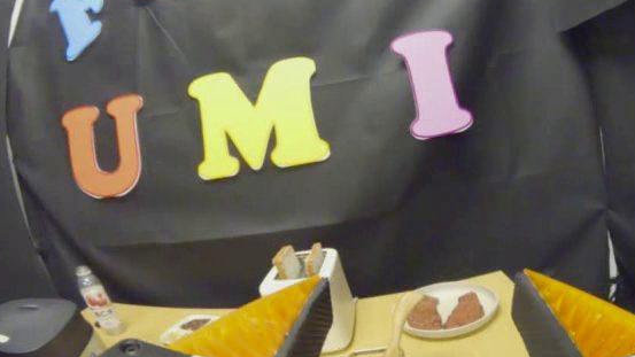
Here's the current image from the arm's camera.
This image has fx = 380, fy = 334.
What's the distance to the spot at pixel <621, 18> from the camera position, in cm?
I'd say 53.9 cm.
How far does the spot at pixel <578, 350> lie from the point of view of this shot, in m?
Estimated at 0.072 m.
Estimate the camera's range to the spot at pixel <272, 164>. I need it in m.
Around 0.915 m.
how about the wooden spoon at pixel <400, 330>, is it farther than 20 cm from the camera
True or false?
true
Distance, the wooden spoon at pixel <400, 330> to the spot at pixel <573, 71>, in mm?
It's about 841 mm.
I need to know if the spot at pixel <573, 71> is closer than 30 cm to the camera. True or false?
false
